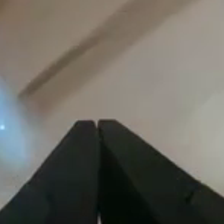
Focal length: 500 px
The spot at pixel column 9, row 113 sits 0.140 meters from the camera.
Relative to the camera, the spot at pixel column 83, row 159 sits at a depth of 0.085 meters.
For the spot at pixel column 5, row 38 versus the spot at pixel column 9, row 217, closer to the camera is the spot at pixel column 9, row 217.
